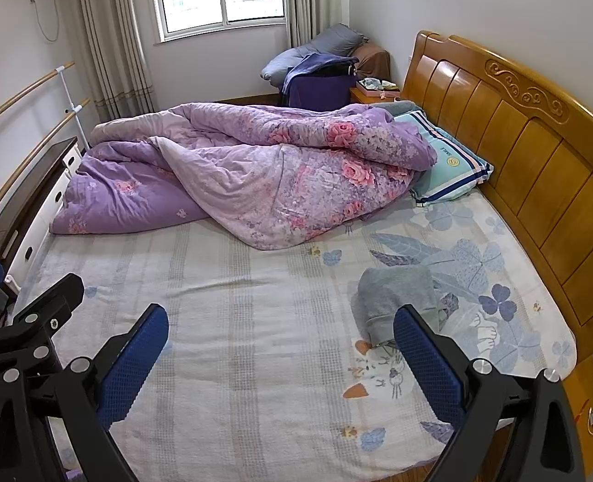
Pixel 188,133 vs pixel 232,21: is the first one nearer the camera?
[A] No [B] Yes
B

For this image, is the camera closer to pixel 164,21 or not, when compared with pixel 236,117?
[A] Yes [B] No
B

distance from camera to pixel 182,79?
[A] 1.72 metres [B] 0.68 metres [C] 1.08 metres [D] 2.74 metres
D

